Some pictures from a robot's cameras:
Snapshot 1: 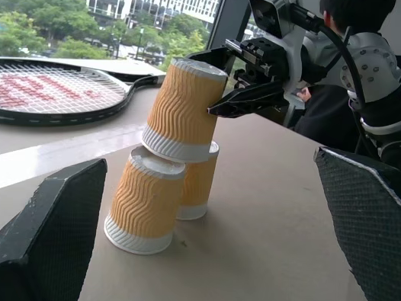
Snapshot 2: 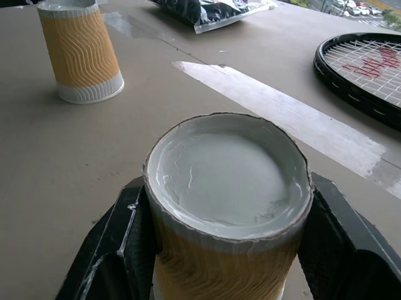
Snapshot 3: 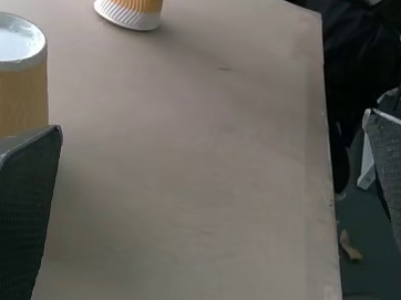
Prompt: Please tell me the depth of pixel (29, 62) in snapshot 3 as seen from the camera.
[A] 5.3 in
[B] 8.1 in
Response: B

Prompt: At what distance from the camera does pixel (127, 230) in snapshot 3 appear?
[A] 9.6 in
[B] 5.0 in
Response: A

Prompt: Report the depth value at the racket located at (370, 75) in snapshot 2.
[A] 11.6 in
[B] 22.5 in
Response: A

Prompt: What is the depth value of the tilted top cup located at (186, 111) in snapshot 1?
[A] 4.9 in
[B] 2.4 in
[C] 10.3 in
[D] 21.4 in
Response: C

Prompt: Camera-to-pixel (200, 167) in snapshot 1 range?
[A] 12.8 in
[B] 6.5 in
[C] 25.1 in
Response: A

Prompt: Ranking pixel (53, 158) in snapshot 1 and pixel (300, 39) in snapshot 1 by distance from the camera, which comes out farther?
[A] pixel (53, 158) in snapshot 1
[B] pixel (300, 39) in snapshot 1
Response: A

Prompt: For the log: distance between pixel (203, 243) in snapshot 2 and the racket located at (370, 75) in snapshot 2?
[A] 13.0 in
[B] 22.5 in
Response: A

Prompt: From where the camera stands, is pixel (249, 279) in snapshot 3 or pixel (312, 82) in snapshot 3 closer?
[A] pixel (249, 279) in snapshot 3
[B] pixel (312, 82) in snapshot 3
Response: A

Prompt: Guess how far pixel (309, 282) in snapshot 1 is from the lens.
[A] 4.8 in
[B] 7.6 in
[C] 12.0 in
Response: C

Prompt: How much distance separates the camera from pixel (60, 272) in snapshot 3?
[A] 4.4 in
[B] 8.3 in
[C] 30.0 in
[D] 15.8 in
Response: B

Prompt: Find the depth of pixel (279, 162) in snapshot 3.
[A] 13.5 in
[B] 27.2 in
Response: A

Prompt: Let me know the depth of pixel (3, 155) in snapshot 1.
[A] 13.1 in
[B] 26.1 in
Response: A

